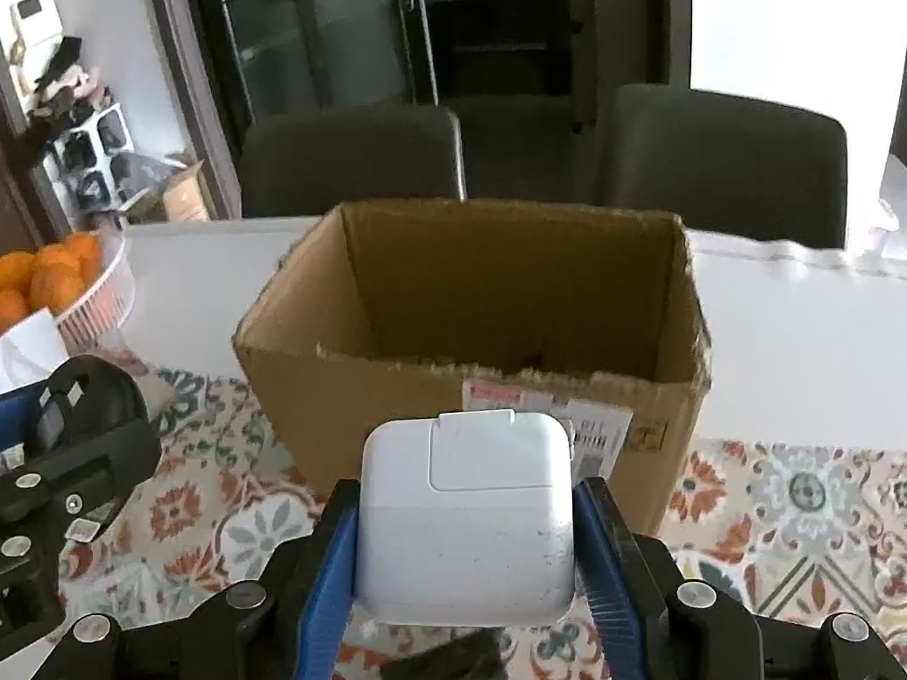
Horizontal move in the image needed to bring the patterned tile cloth at pixel <833, 523> to the cardboard box at pixel <400, 309>: left.
With the patterned tile cloth at pixel <833, 523> as reference, camera depth of the white charger: closer.
Taking the white charger as reference, the patterned tile cloth at pixel <833, 523> appears on the right side in the photo.
the depth move for the white charger to reach the cardboard box at pixel <400, 309>, relative to the camera, is farther
the on-screen vertical direction for getting the cardboard box at pixel <400, 309> to the patterned tile cloth at pixel <833, 523> is down
Looking at the image, the white charger is positioned relative to the cardboard box at pixel <400, 309> in this vertical direction: down.
